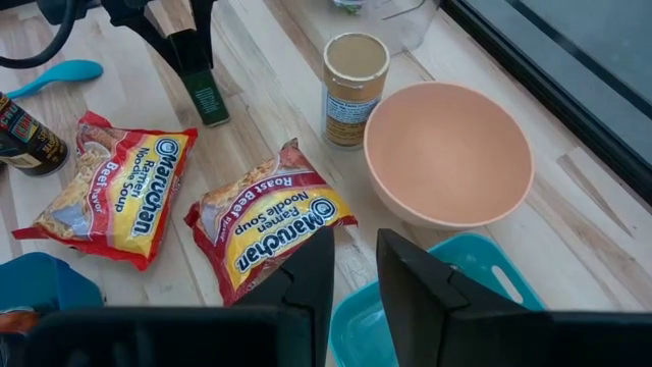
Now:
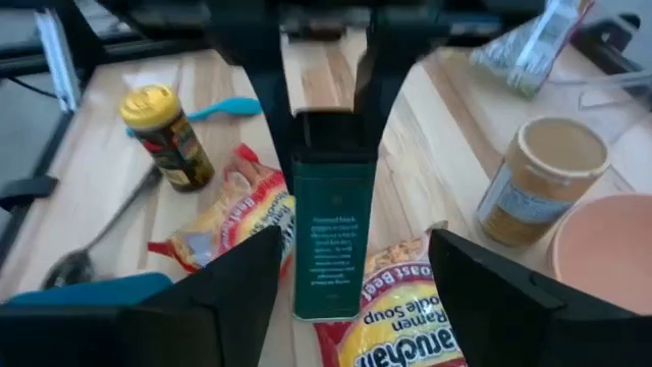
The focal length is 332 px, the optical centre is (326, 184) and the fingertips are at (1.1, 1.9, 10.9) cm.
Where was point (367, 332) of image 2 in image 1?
[239, 240]
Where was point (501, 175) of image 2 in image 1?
[324, 90]
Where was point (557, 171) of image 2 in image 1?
[353, 79]
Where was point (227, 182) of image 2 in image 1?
[84, 154]
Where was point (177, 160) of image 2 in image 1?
[16, 144]
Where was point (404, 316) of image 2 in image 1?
[266, 220]
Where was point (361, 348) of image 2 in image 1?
[237, 253]
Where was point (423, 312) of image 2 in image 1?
[280, 212]
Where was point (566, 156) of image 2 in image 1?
[362, 64]
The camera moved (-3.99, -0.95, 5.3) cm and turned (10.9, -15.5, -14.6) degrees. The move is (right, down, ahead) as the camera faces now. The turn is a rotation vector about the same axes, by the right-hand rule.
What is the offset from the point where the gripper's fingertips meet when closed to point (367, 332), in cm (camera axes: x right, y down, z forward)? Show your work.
Same point in image 1: (239, 240)
Lens distortion: small
With the camera's turn undone = (239, 240) rotated by (-10.9, 15.5, 14.6) degrees = (309, 291)
Disparity in x = 309 − 367 = -58 px
Pixels from centre = 309 − 326 = -17 px
Depth = (focal length × move right − pixels from centre × move ahead) / disparity = (332 × (-3.99) − (-17) × 5.3) / (-58) = (-1324.68 − (-90.1)) / (-58) = -1234.58 / (-58) = 21.3 cm
Right of the camera = (x − centre x) × depth / focal length = (367 − 326) × 21.3 / 332 = 2.6 cm
Down from the camera = (y − centre y) × depth / focal length = (332 − 184) × 21.3 / 332 = 9.5 cm
From the fingertips = (right, down, depth) − fingertips = (2.6, 9.5, 21.3) − (1.1, 1.9, 10.9) = (1.5, 7.6, 10.4) cm
Between the fingers? no
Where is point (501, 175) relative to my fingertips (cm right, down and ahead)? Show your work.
Same point in image 1: (324, 90)
Lens distortion: small
With the camera's turn undone = (324, 90) rotated by (-10.9, 15.5, 14.6) degrees = (430, 167)
Disparity in x = 430 − 501 = -71 px
Pixels from centre = 430 − 326 = 104 px
Depth = (focal length × move right − pixels from centre × move ahead) / disparity = (332 × (-3.99) − 104 × 5.3) / (-71) = (-1324.68 − 551.2) / (-71) = -1875.88 / (-71) = 26.4 cm
Right of the camera = (x − centre x) × depth / focal length = (501 − 326) × 26.4 / 332 = 13.9 cm
Down from the camera = (y − centre y) × depth / focal length = (175 − 184) × 26.4 / 332 = -0.7 cm
From the fingertips = (right, down, depth) − fingertips = (13.9, -0.7, 26.4) − (1.1, 1.9, 10.9) = (12.8, -2.6, 15.5) cm
Between the fingers? no
